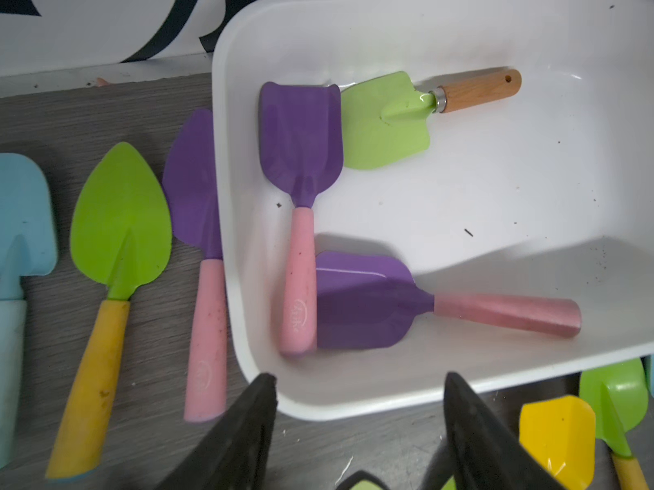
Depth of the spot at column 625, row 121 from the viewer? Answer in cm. 21.1 centimeters.
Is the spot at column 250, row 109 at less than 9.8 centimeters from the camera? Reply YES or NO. NO.
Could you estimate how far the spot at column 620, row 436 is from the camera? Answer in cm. 21.9 centimeters.
